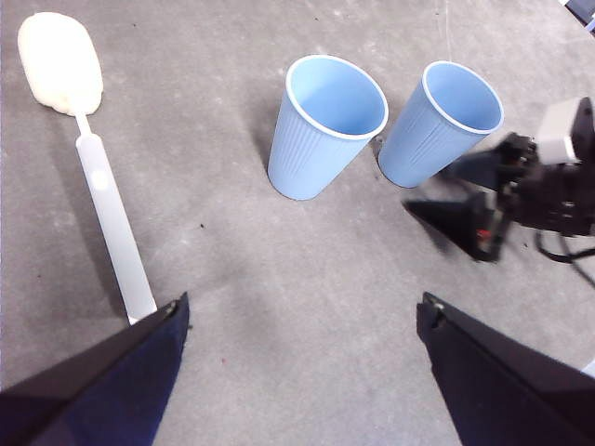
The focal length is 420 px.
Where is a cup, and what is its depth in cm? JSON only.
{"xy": [333, 111], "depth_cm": 38.0}
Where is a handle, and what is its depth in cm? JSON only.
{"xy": [139, 302], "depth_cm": 29.3}
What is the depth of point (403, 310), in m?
0.375
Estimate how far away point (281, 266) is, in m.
0.357
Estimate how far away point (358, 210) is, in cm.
41.5
